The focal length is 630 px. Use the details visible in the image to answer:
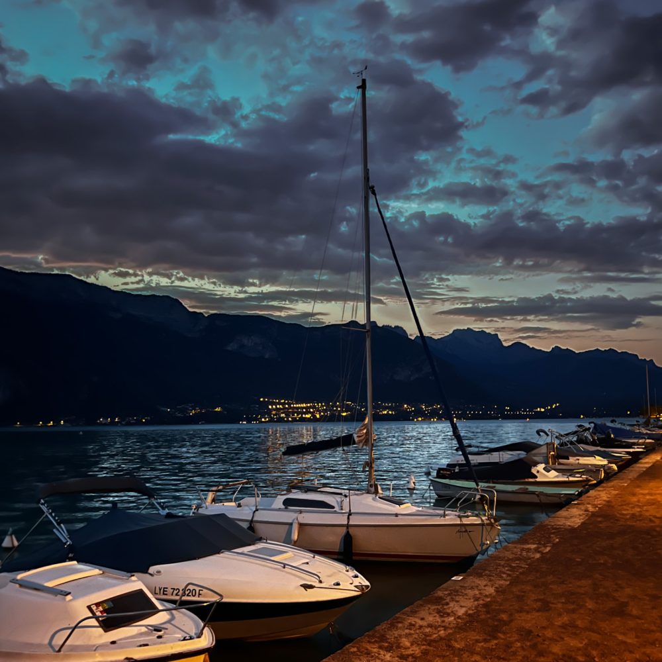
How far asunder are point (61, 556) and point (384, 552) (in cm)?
905

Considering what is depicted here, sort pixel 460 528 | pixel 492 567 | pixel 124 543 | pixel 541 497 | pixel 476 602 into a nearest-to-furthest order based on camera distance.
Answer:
pixel 476 602 < pixel 492 567 < pixel 124 543 < pixel 460 528 < pixel 541 497

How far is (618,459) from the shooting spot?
141 ft

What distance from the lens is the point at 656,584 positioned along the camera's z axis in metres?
8.99

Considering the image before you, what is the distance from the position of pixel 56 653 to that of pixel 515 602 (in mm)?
5856

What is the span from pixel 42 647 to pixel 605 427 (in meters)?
63.9

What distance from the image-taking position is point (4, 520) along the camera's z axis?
31266 millimetres

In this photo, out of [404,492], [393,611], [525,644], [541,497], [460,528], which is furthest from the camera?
[404,492]

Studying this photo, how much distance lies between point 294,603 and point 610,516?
8.88m

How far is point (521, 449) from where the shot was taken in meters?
41.1

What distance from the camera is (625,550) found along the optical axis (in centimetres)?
1144

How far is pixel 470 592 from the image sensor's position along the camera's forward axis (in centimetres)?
885

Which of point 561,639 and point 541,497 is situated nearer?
point 561,639

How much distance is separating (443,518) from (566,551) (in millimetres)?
6609

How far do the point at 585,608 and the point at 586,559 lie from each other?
3132 mm

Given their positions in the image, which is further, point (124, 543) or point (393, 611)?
point (393, 611)

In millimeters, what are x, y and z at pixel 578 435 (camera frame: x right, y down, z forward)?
(22013, 9316, 55625)

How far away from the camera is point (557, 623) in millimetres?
7352

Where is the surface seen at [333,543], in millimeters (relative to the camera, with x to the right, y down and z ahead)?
(66, 6059, 17891)

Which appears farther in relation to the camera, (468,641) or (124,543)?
(124,543)

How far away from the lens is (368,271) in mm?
22766

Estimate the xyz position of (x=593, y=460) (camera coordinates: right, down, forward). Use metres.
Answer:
(15.88, 7.83, 37.91)

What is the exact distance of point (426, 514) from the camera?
60.3 ft
